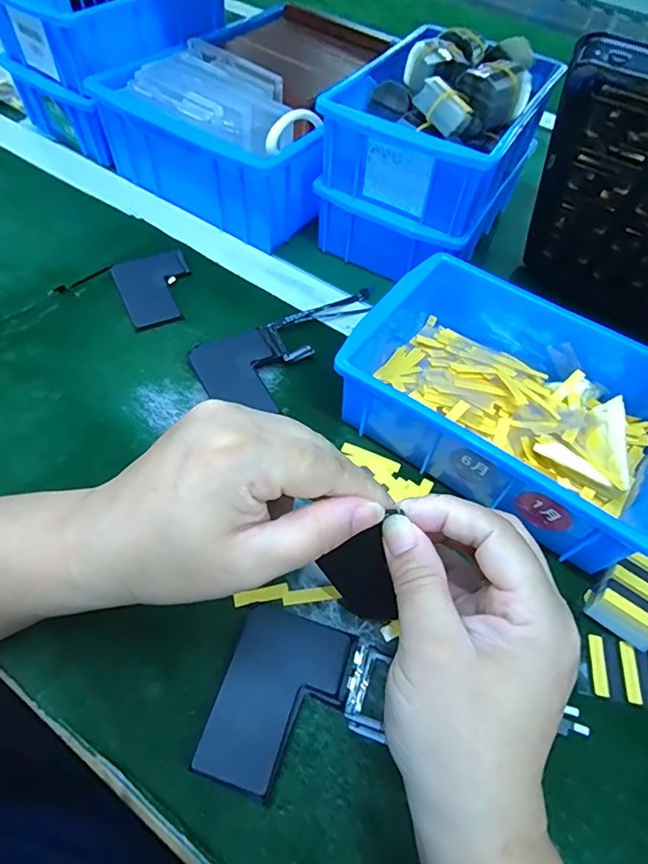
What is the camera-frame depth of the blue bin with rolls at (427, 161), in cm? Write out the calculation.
Edges: (319, 95), (512, 170)
True span across the view: about 15.9 cm
Span in the image = sqrt((512 - 319)^2 + (170 - 95)^2) = 207 px
Focal length: about 480 px
Depth = focal length * true span / span in the image = 480 * 15.9 / 207 = 36.9 cm
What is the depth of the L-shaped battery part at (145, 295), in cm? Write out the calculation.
Edges: (118, 292), (190, 272)
True span across the view: about 5.9 cm
Span in the image = sqrt((190 - 118)^2 + (292 - 272)^2) = 75 px
Depth = focal length * true span / span in the image = 480 * 5.9 / 75 = 37.8 cm
